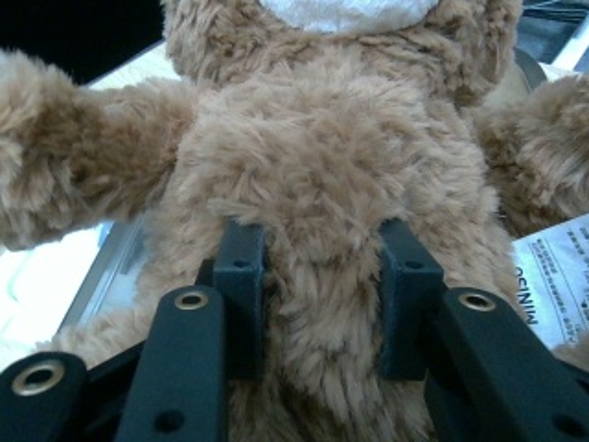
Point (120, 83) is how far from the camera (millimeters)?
429 millimeters

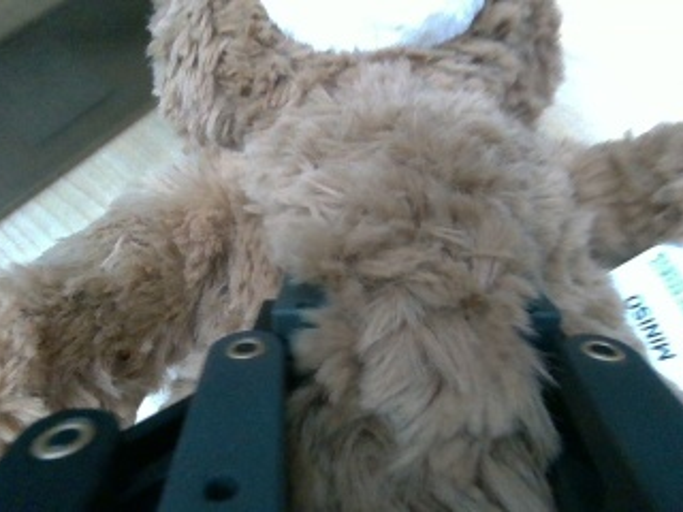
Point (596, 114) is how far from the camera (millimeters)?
214 millimeters

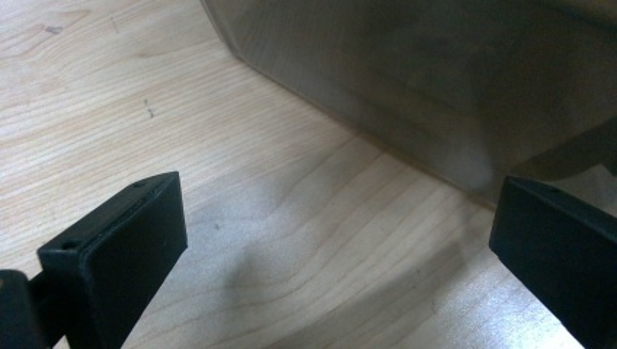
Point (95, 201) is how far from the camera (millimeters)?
129 millimeters

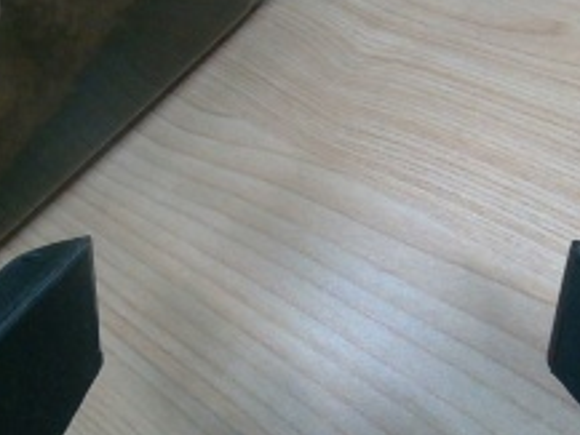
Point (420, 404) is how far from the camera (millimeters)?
127 millimeters

